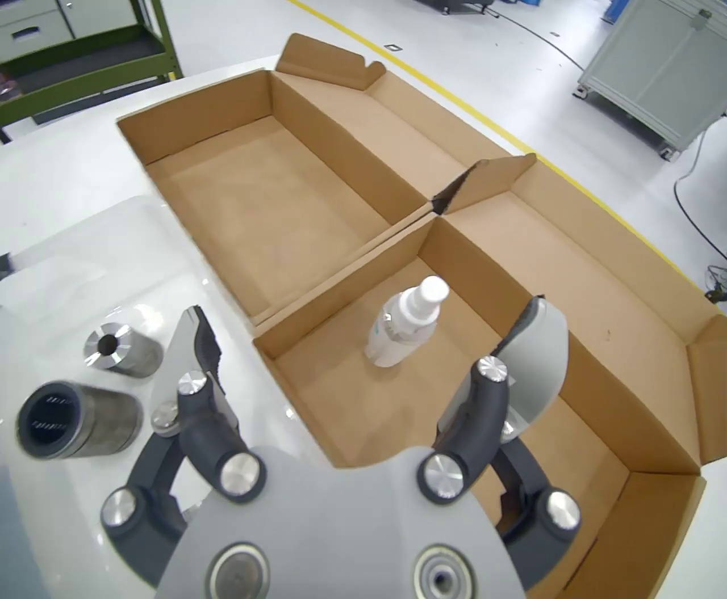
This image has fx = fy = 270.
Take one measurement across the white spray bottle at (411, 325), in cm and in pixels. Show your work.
Actual size ≈ 3.9 cm
Endpoints: (387, 301), (426, 340)
Size in the image = sqrt((426 - 387)^2 + (340 - 301)^2) = 55 px
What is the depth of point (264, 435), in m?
0.23
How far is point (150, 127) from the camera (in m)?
0.33
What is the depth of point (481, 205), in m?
0.32
